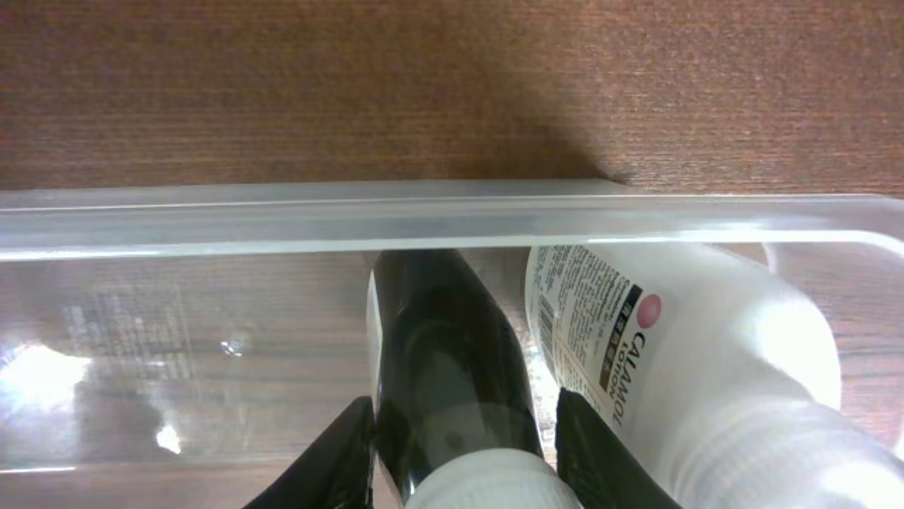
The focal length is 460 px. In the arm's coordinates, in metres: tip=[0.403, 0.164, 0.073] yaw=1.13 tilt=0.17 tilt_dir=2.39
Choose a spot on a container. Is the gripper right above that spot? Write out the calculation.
Container: at (187, 352)
Going straight down, the gripper lands at: (437, 289)
Gap right in the image ~ -0.096 m
Gap up in the image ~ -0.026 m
Image right, in the arm's axes = (cos(yaw), sin(yaw)) = (cos(1.13), sin(1.13)) = (0.427, 0.904)
Image up, in the arm's axes = (-sin(yaw), cos(yaw)) = (-0.904, 0.427)
Move = gap right * image right + gap up * image up = -0.096 * (0.427, 0.904) + (-0.026) * (-0.904, 0.427) = (-0.017, -0.098) m
New position = tip + move = (0.403, 0.164) + (-0.017, -0.098) = (0.386, 0.066) m
Length of the move = sqrt((-0.017)**2 + (-0.098)**2) = 0.099 m
Lined up (within 0.02 m)? 0.099 >= 0.02, so no
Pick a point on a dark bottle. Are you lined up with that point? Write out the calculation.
Dark bottle: at (454, 398)
Going straight down, the gripper lands at: (437, 289)
Gap right in the image ~ 0.001 m
Gap up in the image ~ 0.010 m (measured parallel to the ground, though from here the point appears below the landing spot)
Image right, in the arm's axes = (cos(yaw), sin(yaw)) = (cos(1.13), sin(1.13)) = (0.427, 0.904)
Image up, in the arm's axes = (-sin(yaw), cos(yaw)) = (-0.904, 0.427)
Move = gap right * image right + gap up * image up = 0.001 * (0.427, 0.904) + 0.010 * (-0.904, 0.427) = (-0.009, 0.005) m
New position = tip + move = (0.403, 0.164) + (-0.009, 0.005) = (0.394, 0.169) m
Length of the move = sqrt((-0.009)**2 + 0.005**2) = 0.010 m
Lined up (within 0.02 m)? 0.010 < 0.02, so yes
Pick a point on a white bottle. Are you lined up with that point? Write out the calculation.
White bottle: at (688, 341)
Going straight down, the gripper lands at: (437, 289)
Gap right in the image ~ 0.039 m
Gap up in the image ~ 0.025 m (measured parallel to the ground, though from here the point appears below the landing spot)
Image right, in the arm's axes = (cos(yaw), sin(yaw)) = (cos(1.13), sin(1.13)) = (0.427, 0.904)
Image up, in the arm's axes = (-sin(yaw), cos(yaw)) = (-0.904, 0.427)
Move = gap right * image right + gap up * image up = 0.039 * (0.427, 0.904) + 0.025 * (-0.904, 0.427) = (-0.006, 0.046) m
New position = tip + move = (0.403, 0.164) + (-0.006, 0.046) = (0.397, 0.210) m
Length of the move = sqrt((-0.006)**2 + 0.046**2) = 0.046 m
Lined up (within 0.02 m)? 0.046 >= 0.02, so no
